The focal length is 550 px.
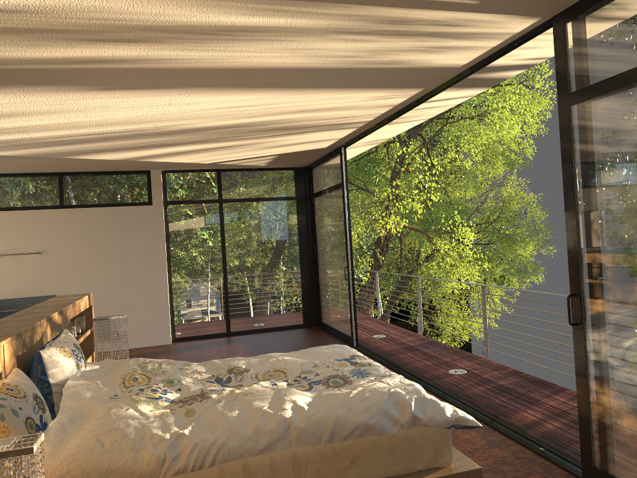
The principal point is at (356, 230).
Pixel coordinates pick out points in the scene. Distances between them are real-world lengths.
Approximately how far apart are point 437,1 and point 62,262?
6803 millimetres

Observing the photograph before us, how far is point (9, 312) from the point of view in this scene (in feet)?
23.5

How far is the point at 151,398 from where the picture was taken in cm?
268

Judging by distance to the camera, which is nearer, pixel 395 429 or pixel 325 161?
pixel 395 429

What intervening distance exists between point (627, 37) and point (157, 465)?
2.74 meters

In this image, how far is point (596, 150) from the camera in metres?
2.71

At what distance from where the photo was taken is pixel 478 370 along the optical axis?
5.28 metres

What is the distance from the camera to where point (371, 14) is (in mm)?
2307

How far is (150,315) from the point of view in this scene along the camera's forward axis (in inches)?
304

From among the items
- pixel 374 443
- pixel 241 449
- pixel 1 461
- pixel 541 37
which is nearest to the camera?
pixel 1 461

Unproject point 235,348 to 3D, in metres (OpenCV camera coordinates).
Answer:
(-1.59, 1.54, 7.20)

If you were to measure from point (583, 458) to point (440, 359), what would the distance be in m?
2.94

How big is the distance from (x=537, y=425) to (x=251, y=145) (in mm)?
3417

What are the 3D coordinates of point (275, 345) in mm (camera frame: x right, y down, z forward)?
(-1070, 1505, 7241)

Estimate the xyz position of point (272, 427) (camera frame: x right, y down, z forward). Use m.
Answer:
(-0.37, 0.87, 2.41)

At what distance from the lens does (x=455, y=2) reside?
2373 millimetres

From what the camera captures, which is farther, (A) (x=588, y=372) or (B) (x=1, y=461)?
(A) (x=588, y=372)

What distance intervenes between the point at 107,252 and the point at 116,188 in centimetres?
91

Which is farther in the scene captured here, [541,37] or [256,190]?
[256,190]

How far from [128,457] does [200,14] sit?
1734mm

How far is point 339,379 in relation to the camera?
3.06 metres

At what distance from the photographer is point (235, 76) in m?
2.79

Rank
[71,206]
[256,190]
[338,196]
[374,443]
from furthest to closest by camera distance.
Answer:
[256,190]
[71,206]
[338,196]
[374,443]
